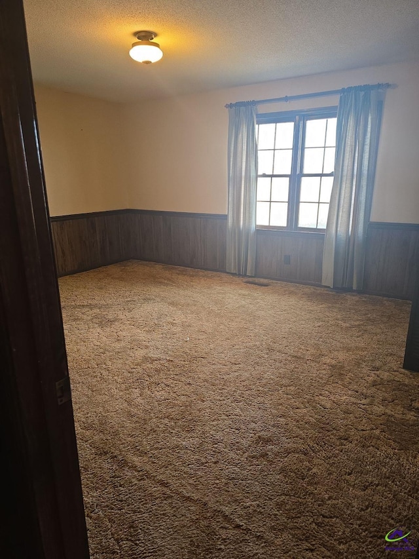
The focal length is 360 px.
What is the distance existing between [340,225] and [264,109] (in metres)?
1.80

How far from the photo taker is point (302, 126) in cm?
440

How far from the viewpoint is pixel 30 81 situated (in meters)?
0.53

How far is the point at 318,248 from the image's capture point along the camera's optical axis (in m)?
4.52

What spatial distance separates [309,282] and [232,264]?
1110 millimetres

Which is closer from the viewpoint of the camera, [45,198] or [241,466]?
[45,198]

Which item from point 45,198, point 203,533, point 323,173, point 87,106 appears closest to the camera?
point 45,198

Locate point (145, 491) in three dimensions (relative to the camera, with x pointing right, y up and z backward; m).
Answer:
(-0.29, -0.95, -1.59)

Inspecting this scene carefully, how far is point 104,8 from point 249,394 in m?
2.87

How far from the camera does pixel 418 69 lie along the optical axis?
3.63m

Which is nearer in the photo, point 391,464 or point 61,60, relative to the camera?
point 391,464

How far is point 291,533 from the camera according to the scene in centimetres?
139

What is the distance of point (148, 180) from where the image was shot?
5820 mm

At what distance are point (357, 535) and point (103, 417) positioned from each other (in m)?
1.39

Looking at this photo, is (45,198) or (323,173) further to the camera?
(323,173)

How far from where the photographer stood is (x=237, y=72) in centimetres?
404

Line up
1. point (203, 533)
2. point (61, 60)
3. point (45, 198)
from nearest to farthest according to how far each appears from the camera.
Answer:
point (45, 198) → point (203, 533) → point (61, 60)

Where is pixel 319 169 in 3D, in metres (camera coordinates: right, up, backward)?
(1.36, 1.37, -4.42)

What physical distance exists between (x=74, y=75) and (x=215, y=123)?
1.85 metres

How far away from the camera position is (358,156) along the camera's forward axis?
396cm

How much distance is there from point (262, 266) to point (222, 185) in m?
1.29

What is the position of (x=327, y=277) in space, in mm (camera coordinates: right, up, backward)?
(1468, 24, -4414)

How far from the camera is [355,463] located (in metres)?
1.73
